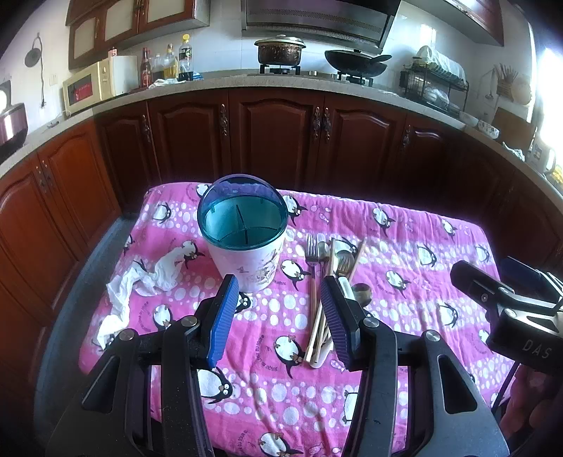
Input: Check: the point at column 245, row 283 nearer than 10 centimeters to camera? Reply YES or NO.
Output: NO
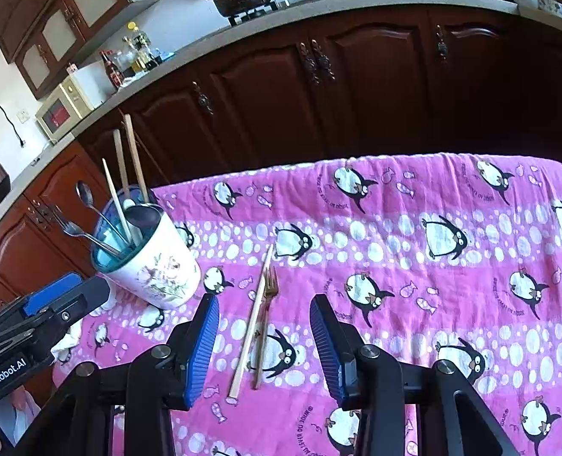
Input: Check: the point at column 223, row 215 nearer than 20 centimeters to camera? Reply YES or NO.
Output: NO
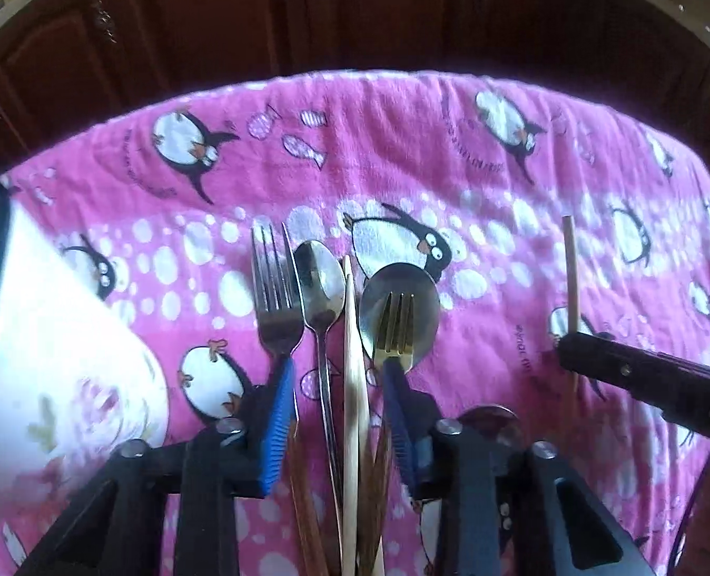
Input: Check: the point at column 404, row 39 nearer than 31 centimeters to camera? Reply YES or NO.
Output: NO
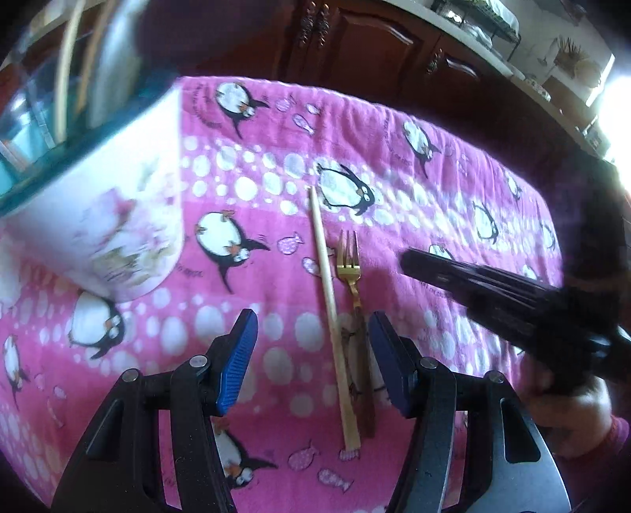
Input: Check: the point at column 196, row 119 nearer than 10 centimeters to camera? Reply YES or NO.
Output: NO
